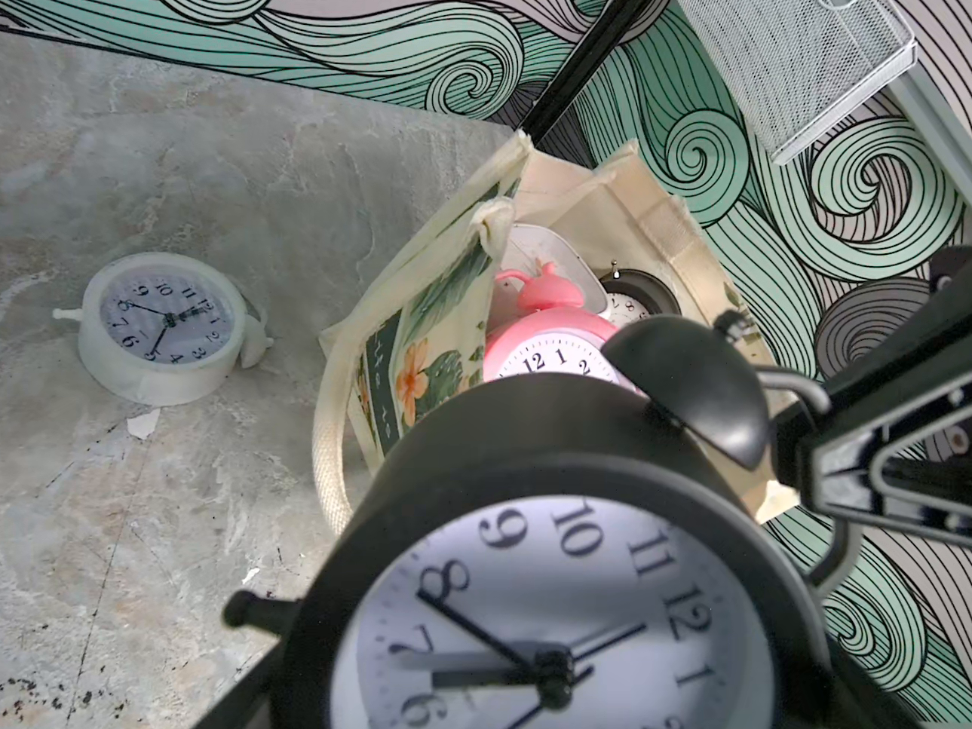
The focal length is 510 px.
Operator: Relative to the hand, does the round white clock at (164, 327) fall on the left or right?
Robot: Left
Operator: I want to know the distance between the gripper fingertips and the white square-cornered clock at (544, 246). (in cm) No need to be exact. Spell it out.
Robot: Twenty-eight centimetres
Operator: How far should the end effector advance along its axis to be level with the round white clock at (164, 327) in cm? No need to be exact. Spell it out.
Robot: Twenty-three centimetres
